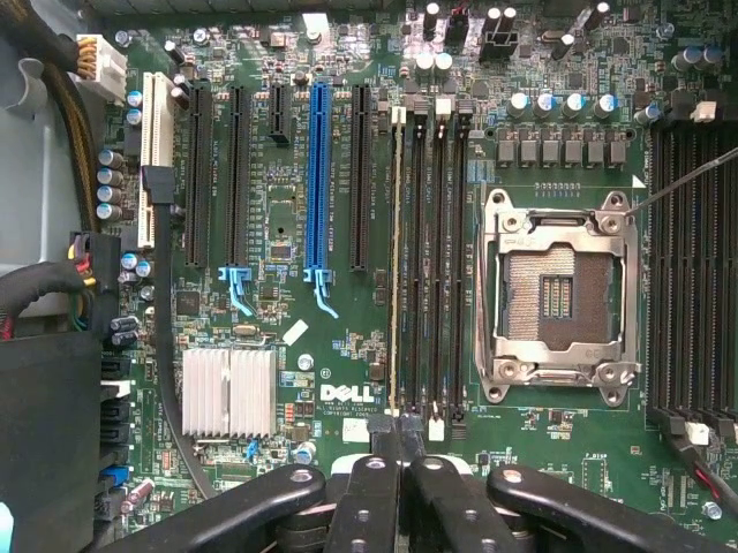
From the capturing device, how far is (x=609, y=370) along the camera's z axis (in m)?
0.211

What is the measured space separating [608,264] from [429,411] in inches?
4.33

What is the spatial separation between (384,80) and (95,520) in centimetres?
25.9

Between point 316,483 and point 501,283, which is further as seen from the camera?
point 501,283

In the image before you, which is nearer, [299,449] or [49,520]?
[49,520]

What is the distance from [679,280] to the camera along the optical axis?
0.688ft

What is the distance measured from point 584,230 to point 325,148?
12.9cm

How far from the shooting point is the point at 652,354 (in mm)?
213

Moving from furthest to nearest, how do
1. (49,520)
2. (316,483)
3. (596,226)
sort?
(596,226)
(49,520)
(316,483)

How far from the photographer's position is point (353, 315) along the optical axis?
225mm

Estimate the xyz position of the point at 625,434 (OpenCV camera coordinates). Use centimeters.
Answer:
(12.4, 7.3, 21.6)

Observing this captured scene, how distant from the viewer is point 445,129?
0.706 feet

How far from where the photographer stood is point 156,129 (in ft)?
0.718

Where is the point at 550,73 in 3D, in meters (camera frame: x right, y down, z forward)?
(0.089, -0.102, 0.220)

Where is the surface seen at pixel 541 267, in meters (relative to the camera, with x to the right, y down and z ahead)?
(0.083, -0.007, 0.216)

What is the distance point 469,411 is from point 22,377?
18.7 centimetres

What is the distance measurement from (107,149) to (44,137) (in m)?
0.031

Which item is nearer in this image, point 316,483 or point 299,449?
point 316,483

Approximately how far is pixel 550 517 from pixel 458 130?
0.174 meters

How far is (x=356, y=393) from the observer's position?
22.4 centimetres

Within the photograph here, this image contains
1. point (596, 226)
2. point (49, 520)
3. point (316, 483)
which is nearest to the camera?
point (316, 483)

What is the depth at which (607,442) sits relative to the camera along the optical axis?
0.709ft

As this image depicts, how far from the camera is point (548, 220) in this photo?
0.216 meters
